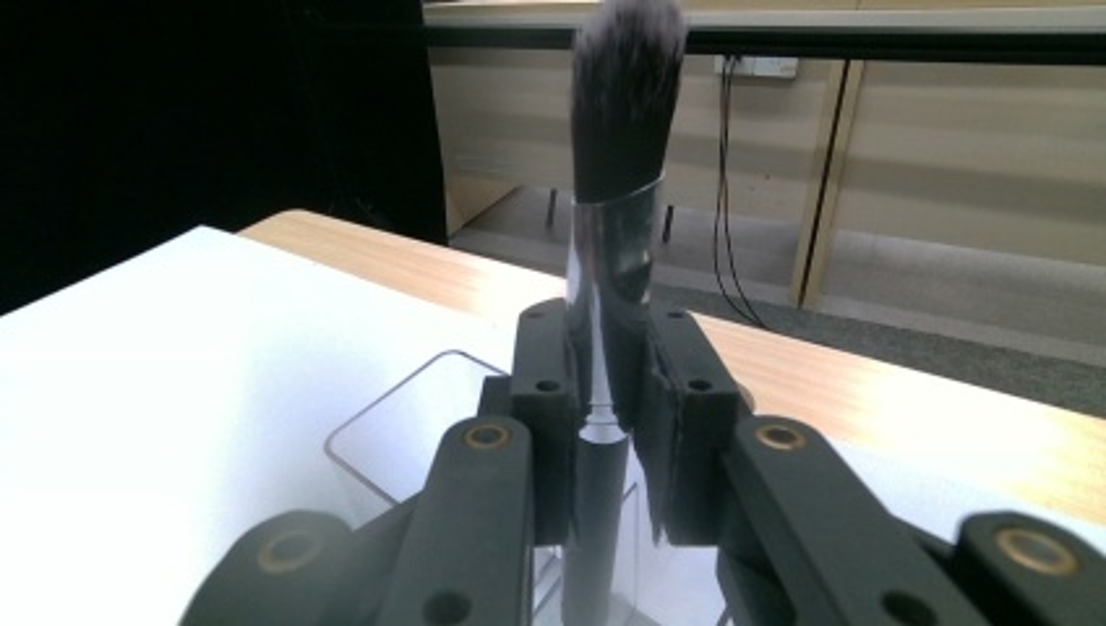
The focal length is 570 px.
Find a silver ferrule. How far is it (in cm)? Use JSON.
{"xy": [611, 225], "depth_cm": 8.0}
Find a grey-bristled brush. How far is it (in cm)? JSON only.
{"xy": [632, 84], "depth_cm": 7.0}
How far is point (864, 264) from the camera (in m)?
1.625
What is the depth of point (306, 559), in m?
0.055
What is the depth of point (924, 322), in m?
1.411
